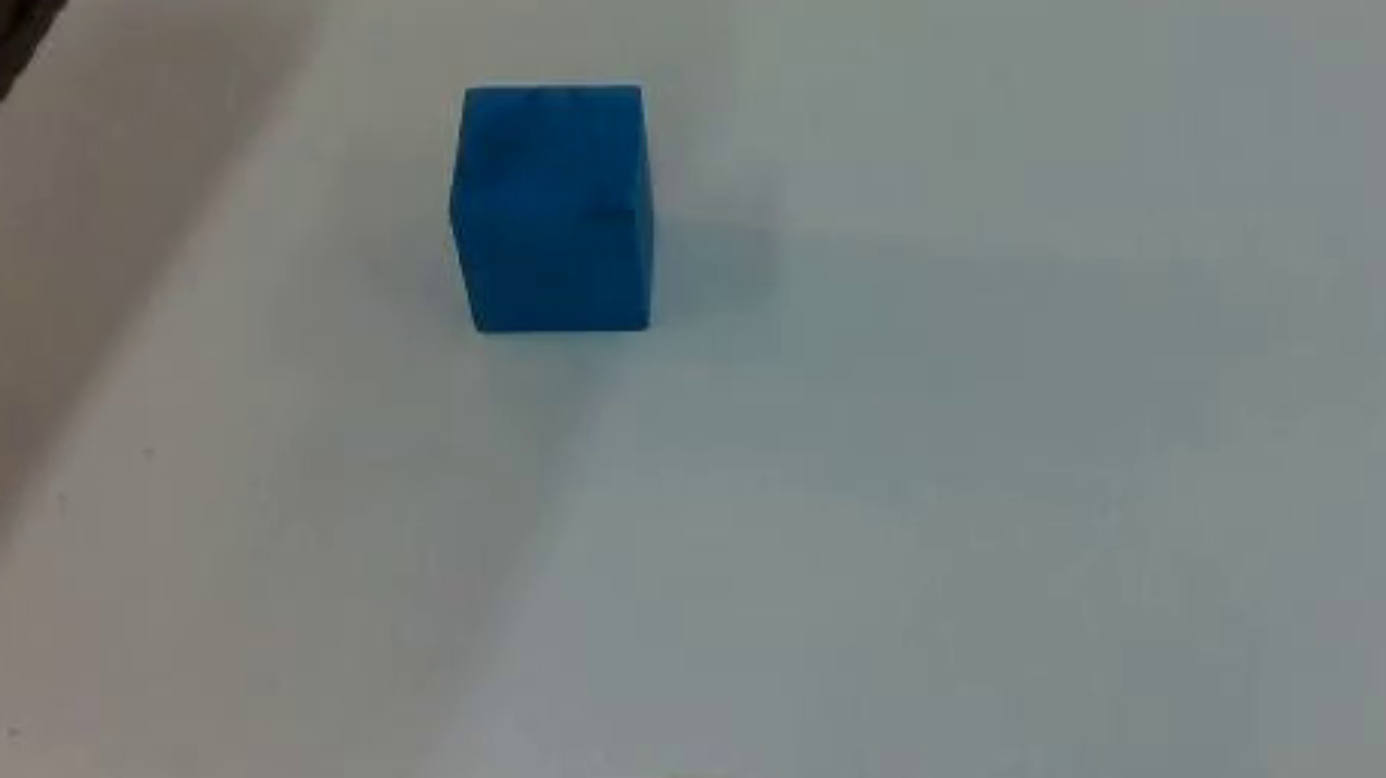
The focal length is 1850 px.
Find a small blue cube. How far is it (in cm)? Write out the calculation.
Location: (548, 180)
Edges: (548, 91), (554, 331)
Span in the image = √((554 − 548)² + (331 − 91)²) = 240 px
Physical span ≈ 6.5 cm
Distance from the camera = focal length × physical span ÷ span in the image = 1850 × 6.5 ÷ 240 = 50.1 cm
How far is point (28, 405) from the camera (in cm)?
48.2
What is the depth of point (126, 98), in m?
0.56
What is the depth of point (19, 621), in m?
0.44
